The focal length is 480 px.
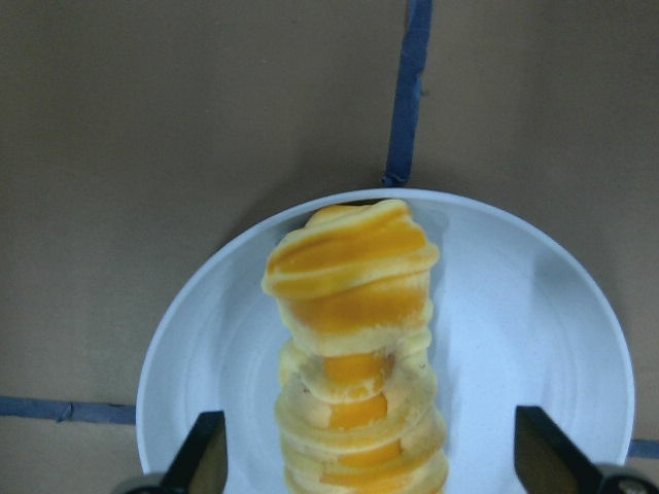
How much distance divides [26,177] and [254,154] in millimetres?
93

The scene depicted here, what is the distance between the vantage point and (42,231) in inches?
7.77

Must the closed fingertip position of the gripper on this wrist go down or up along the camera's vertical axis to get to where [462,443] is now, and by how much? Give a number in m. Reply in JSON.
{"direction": "down", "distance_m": 0.033}

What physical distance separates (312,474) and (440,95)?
0.151 m

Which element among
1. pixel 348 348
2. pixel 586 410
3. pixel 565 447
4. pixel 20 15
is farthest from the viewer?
pixel 586 410

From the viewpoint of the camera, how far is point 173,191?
0.195 metres

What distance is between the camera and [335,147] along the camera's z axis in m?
0.191

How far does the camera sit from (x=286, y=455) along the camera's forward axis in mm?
180

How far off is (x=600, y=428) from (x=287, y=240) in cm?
15.7

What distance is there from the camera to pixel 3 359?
211mm

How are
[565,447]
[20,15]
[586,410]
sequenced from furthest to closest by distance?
[586,410] → [20,15] → [565,447]

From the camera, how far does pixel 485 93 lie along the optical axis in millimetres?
187

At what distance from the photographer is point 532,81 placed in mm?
187

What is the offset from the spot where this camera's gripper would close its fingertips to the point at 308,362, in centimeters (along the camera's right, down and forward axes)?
(-2.0, -1.9, 0.2)

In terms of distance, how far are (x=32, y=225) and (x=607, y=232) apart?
0.239 meters

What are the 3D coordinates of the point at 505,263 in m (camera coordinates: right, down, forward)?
(0.070, 0.007, 0.192)

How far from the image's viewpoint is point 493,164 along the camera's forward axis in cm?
19.4

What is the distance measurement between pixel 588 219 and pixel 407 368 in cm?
10.3

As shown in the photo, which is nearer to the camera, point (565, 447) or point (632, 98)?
point (565, 447)

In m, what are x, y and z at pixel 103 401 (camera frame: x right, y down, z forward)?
(-0.103, 0.070, 0.216)

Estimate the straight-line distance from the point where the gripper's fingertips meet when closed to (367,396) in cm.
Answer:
0.7

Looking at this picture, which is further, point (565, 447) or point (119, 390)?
point (119, 390)

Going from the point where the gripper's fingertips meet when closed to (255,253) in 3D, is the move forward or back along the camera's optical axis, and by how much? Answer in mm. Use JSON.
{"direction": "forward", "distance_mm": 21}

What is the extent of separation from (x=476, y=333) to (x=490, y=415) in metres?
0.042

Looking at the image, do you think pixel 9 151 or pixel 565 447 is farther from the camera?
pixel 9 151

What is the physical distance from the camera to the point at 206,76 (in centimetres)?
18.4

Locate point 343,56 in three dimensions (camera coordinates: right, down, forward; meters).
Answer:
(0.005, -0.073, 0.183)
